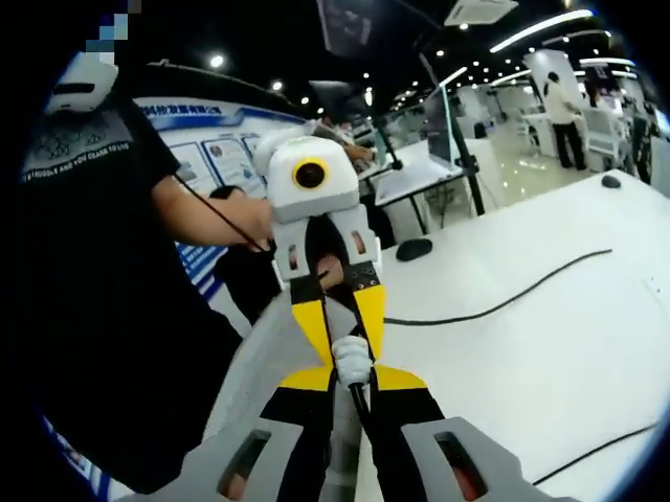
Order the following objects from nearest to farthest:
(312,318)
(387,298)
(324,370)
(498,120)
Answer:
(324,370)
(312,318)
(387,298)
(498,120)

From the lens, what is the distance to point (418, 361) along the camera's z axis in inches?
11.86

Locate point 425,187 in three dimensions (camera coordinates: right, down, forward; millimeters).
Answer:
(219, -195, 549)

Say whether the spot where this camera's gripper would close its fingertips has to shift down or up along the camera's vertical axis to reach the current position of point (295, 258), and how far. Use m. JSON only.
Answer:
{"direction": "up", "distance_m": 0.063}

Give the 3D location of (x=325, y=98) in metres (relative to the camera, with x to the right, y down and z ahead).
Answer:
(-0.109, -0.920, 1.020)

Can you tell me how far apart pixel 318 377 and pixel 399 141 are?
5.446m

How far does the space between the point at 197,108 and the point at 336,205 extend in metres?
2.325

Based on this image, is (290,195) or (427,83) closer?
(290,195)

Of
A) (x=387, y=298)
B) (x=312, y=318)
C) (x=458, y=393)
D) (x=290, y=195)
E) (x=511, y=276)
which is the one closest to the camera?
(x=312, y=318)

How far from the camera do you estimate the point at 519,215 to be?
45.7 cm

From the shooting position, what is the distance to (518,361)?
0.686 ft

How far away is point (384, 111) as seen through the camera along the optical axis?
14.068 ft

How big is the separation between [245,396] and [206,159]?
1.939 meters

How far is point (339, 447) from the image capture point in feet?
0.748

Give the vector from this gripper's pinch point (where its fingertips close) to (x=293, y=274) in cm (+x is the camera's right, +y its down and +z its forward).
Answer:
(-4.1, -5.1, 3.4)

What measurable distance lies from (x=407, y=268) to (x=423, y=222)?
1.443 meters

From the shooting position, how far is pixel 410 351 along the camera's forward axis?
322 mm

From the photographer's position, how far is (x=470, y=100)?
3672mm

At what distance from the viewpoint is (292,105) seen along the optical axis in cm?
315.5

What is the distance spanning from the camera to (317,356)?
320mm

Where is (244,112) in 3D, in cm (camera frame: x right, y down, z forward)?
(-125.2, -185.6, 212.7)

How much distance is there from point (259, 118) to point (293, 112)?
4.210 feet

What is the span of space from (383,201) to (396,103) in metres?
5.252

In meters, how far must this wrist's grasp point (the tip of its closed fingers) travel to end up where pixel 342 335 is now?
0.262

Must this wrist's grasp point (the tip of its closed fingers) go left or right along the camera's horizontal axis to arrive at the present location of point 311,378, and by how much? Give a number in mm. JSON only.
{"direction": "left", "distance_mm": 19}

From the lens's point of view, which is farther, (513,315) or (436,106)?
(436,106)
